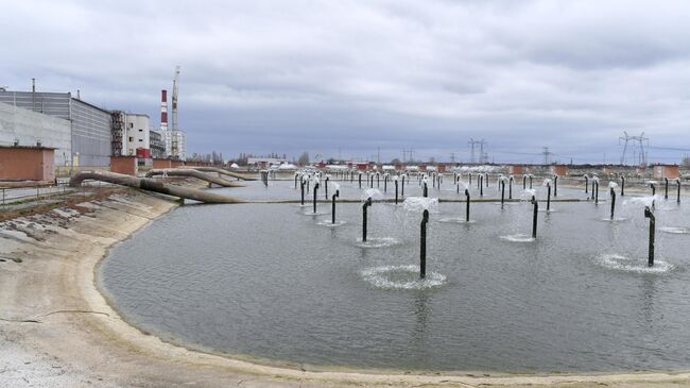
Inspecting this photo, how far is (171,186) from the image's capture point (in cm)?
5159

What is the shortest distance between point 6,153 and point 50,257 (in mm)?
28572

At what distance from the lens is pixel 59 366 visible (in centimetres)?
958

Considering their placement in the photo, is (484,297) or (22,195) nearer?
(484,297)

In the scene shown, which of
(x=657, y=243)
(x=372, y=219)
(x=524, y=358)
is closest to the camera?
(x=524, y=358)

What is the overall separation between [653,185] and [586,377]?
57.7 metres

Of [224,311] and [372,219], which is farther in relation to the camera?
[372,219]

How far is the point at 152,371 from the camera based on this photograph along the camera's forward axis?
9.68 m

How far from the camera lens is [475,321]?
14766 mm

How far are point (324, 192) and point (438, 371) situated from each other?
208ft

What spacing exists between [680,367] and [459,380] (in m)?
5.42

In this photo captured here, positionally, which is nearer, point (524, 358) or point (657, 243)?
point (524, 358)

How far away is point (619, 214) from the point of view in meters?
46.0

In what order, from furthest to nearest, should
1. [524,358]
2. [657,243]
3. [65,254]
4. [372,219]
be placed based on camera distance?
[372,219], [657,243], [65,254], [524,358]

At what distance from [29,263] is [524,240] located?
24.3 m

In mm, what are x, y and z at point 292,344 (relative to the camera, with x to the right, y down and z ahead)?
(-1272, 3648, 12680)

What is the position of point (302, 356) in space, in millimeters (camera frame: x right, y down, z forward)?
(-978, 3693, 11914)

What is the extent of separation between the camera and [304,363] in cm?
1148

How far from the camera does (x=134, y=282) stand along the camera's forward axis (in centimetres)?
1903

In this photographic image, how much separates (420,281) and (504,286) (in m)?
2.99

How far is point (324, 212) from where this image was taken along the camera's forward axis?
4531 cm

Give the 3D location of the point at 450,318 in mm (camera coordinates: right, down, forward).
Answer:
(3030, 3563, 15031)

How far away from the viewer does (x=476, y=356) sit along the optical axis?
1209 cm
